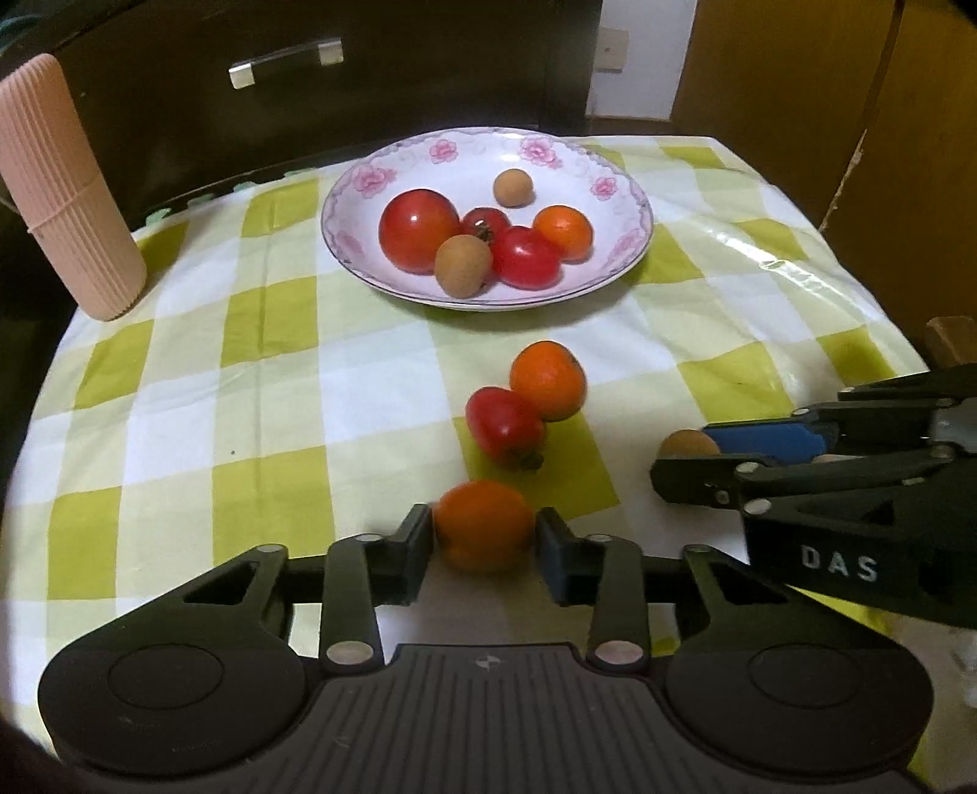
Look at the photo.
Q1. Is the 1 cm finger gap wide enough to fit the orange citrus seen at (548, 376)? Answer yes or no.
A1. No.

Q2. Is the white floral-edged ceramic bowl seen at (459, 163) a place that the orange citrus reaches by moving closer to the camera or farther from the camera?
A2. Farther.

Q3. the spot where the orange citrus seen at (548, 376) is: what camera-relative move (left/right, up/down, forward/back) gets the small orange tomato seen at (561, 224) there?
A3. Left by 1.4 cm, down by 8.2 cm and back by 3.7 cm.

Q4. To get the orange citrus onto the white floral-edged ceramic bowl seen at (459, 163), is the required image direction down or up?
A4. Up.

